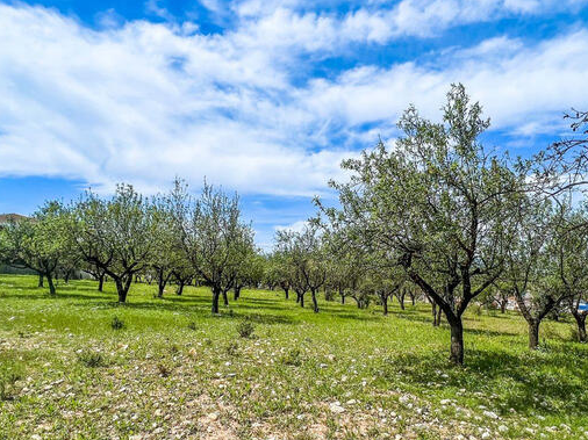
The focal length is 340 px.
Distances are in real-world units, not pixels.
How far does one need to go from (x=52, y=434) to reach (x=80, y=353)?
853 centimetres

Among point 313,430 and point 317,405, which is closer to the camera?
point 313,430

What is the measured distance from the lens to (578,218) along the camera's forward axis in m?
14.5

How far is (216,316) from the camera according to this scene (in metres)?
34.1

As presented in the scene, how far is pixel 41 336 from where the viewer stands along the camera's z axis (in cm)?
2019

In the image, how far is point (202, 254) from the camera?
125ft

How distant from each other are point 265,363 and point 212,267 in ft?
77.8

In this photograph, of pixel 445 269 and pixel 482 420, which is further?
pixel 445 269

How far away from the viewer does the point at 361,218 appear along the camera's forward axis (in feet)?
52.1

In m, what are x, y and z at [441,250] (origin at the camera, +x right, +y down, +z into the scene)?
(6.62, 1.46, 14.52)

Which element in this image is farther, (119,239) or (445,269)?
(119,239)

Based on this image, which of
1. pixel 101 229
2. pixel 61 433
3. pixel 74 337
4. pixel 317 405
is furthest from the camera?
pixel 101 229

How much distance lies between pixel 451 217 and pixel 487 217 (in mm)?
1510

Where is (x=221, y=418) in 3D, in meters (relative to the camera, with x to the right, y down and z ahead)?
(-2.05, 5.85, 9.53)

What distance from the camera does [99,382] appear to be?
40.7 ft

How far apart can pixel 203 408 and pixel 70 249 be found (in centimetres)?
3995

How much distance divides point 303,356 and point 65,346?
1205cm

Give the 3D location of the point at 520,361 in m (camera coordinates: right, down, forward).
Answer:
(12.36, 7.79, 16.73)

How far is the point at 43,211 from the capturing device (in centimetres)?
5319

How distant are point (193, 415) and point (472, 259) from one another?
1261cm

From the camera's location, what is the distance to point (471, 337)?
27.7m

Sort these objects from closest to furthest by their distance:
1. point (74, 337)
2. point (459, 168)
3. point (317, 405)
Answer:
1. point (317, 405)
2. point (459, 168)
3. point (74, 337)

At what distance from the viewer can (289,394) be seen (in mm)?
11437
